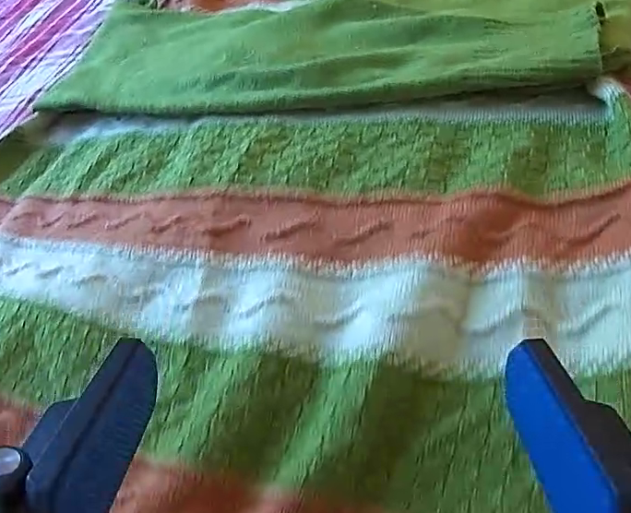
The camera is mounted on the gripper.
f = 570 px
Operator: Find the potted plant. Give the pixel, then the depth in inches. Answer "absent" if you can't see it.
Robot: absent
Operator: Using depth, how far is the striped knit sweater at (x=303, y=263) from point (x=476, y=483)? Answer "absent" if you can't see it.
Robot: 4.0 inches
